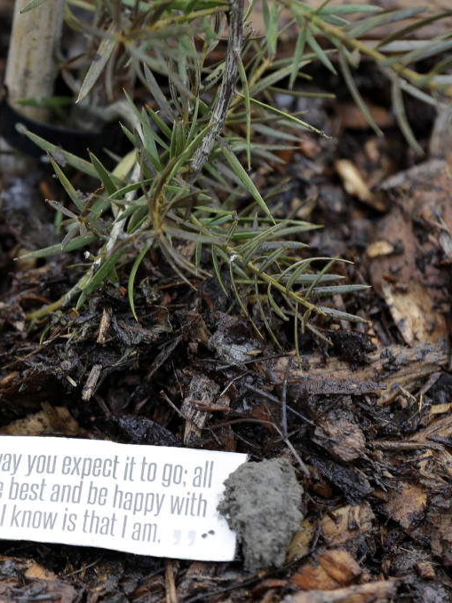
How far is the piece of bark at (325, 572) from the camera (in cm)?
50.5
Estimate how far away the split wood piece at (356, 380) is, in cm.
54.2
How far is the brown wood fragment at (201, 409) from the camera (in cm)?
53.0
